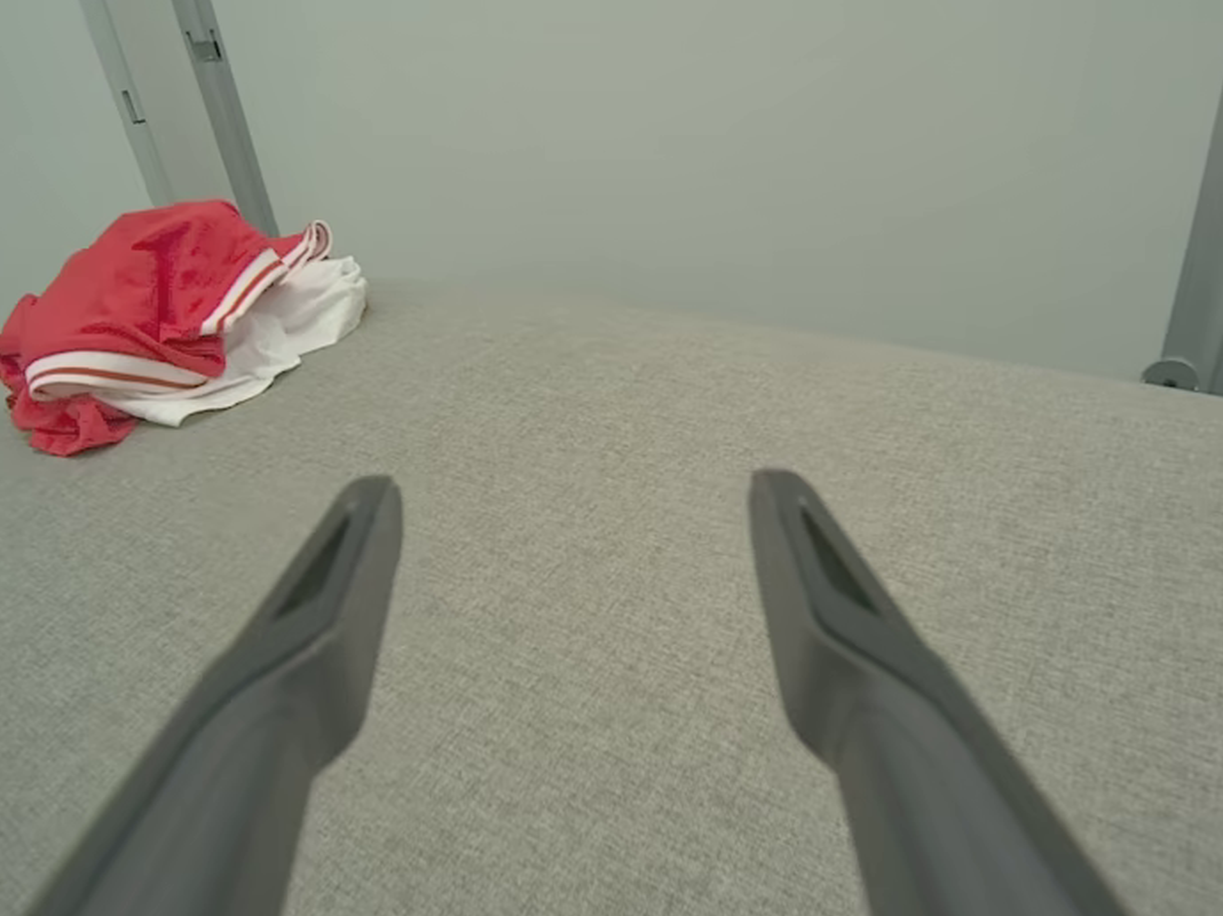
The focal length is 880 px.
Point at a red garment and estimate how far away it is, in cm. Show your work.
Location: (144, 297)
Edges: (15, 421), (251, 228)
Size in the image = √((251 - 15)² + (421 - 228)²) = 305 px
Real size ≈ 16.1 cm
Depth = focal length × real size / size in the image = 880 × 16.1 / 305 = 46.5 cm
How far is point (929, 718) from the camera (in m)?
0.072
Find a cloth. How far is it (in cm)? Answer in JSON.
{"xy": [302, 315], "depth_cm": 50.8}
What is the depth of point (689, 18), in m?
0.705
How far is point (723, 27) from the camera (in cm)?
69.2
